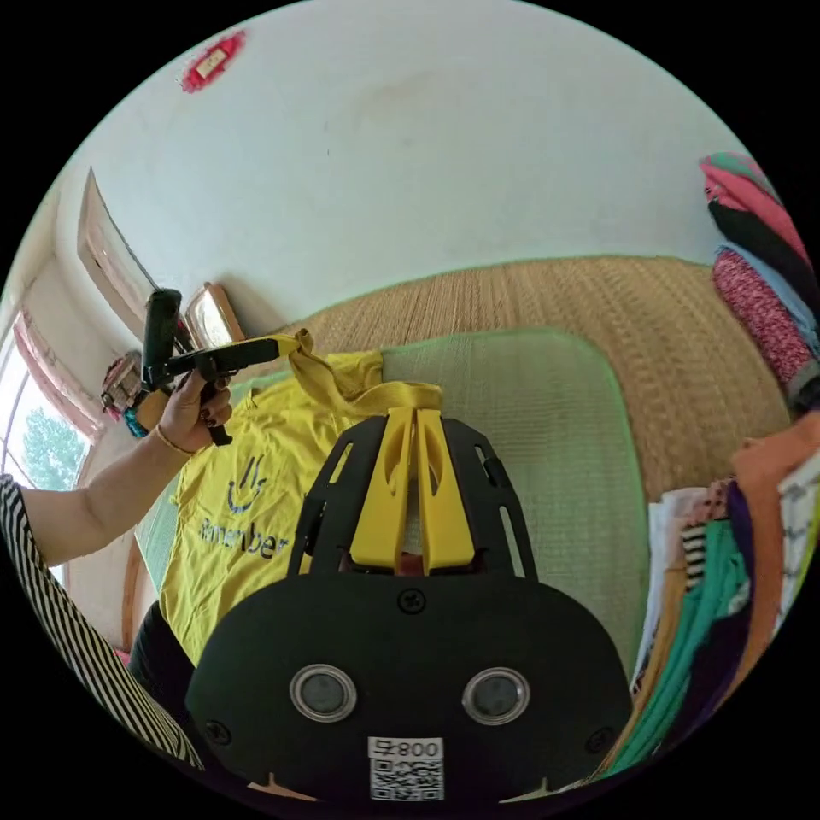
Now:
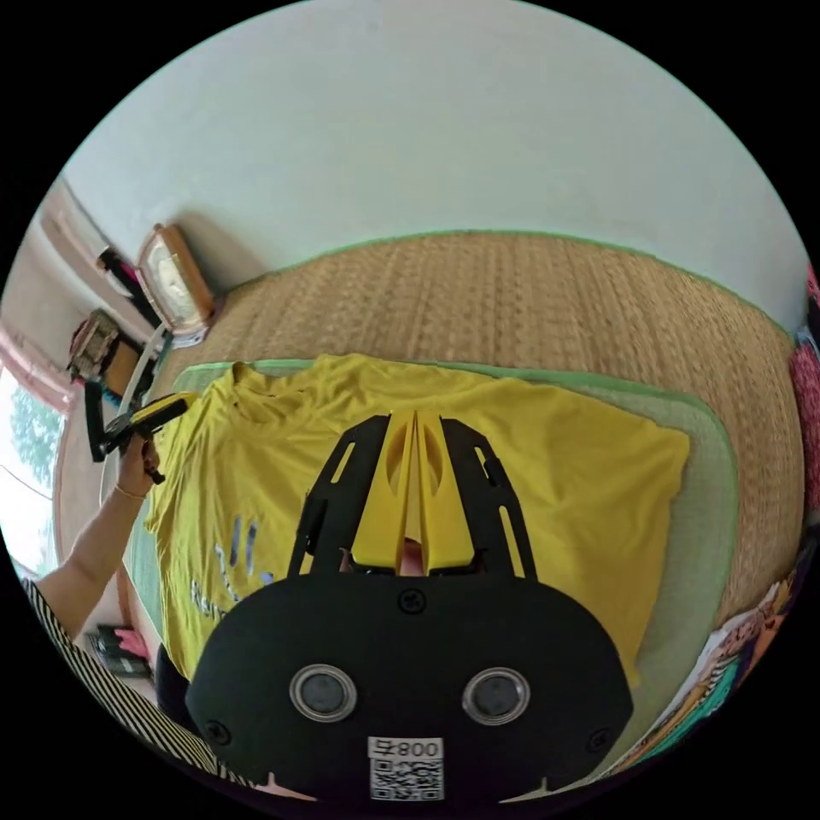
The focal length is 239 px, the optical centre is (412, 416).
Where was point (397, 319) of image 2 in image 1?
[359, 336]
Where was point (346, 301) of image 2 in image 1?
[334, 332]
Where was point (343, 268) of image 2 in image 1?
[334, 316]
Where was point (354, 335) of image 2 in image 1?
[336, 348]
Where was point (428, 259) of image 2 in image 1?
[381, 303]
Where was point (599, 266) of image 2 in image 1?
[485, 280]
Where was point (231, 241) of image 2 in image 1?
[262, 301]
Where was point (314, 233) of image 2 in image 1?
[317, 295]
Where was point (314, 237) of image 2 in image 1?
[317, 298]
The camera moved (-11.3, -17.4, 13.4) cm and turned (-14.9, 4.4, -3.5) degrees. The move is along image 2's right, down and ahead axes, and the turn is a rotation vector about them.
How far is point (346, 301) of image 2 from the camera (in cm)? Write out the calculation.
Same point in image 1: (334, 332)
Lens distortion: too large to triangulate
Depth by eye ~ 31.1 cm
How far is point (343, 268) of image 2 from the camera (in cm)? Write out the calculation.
Same point in image 1: (334, 316)
Lens distortion: too large to triangulate
Depth by eye ~ 34.4 cm
